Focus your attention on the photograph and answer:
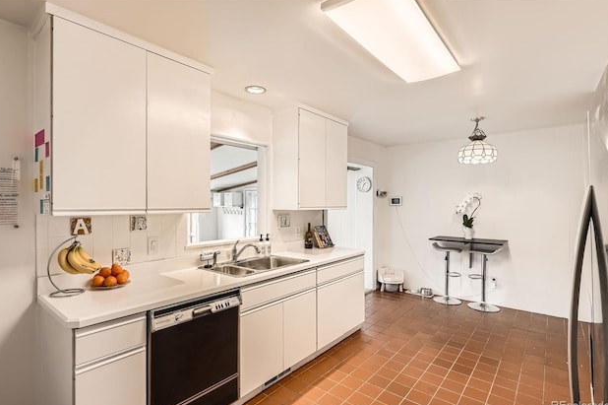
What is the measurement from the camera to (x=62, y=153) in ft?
5.19

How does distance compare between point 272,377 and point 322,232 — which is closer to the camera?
point 272,377

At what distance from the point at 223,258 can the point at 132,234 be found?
32.4 inches

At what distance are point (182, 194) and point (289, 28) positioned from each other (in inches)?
48.7

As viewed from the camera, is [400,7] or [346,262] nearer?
[400,7]

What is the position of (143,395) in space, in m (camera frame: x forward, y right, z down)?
(1.65, -0.86, 1.03)

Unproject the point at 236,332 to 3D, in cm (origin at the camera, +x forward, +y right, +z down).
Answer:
(212, -46, 89)

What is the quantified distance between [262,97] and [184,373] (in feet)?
7.41

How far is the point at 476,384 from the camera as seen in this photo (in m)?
2.50

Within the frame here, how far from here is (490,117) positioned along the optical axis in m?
3.60

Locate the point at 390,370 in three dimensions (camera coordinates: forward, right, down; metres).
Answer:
(2.71, 0.75, 1.45)

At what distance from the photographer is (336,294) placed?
3.12 meters

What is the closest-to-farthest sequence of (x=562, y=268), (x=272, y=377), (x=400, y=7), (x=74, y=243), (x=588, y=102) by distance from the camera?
(x=400, y=7) → (x=74, y=243) → (x=272, y=377) → (x=588, y=102) → (x=562, y=268)

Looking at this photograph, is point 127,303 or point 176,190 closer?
point 127,303

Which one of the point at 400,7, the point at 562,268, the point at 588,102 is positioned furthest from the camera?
the point at 562,268

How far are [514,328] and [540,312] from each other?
2.68 feet

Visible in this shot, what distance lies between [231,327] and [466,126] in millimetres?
3680

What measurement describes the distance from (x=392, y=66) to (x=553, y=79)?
1.40 metres

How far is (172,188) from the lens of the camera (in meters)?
2.05

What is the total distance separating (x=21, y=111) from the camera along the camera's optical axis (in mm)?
1755

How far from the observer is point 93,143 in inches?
66.4

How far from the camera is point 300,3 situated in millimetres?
1551

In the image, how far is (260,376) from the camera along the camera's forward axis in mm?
2291
